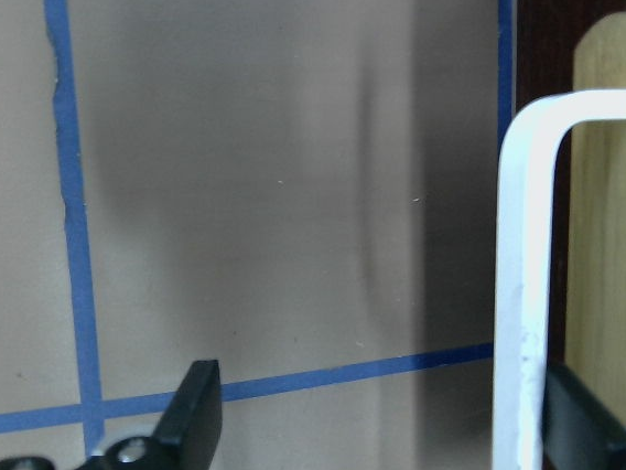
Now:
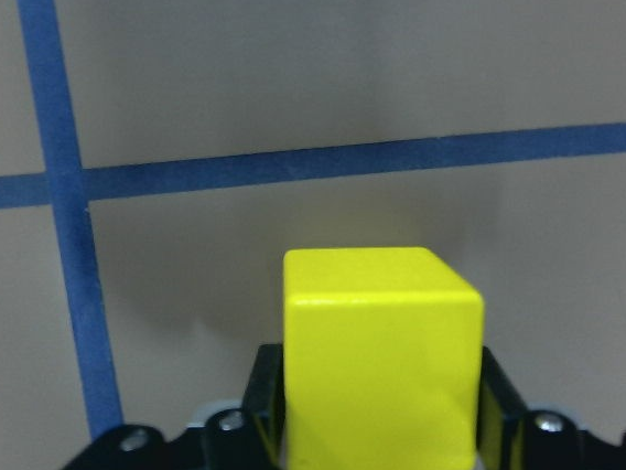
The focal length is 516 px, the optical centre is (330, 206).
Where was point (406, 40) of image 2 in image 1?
out of view
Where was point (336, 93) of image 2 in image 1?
out of view
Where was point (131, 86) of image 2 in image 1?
out of view
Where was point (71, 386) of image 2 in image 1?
out of view
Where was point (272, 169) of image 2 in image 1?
out of view
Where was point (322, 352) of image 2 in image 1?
out of view
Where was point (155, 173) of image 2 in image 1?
out of view
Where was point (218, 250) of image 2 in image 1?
out of view
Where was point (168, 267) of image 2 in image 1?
out of view
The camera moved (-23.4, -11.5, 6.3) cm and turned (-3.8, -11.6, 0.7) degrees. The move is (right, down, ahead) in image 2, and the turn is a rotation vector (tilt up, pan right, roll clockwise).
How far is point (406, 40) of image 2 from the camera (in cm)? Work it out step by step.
In image 1: out of view, so can't triangulate
Depth ~ 16.3 cm
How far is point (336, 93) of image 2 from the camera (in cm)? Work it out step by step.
In image 1: out of view, so can't triangulate
Depth ~ 16.4 cm
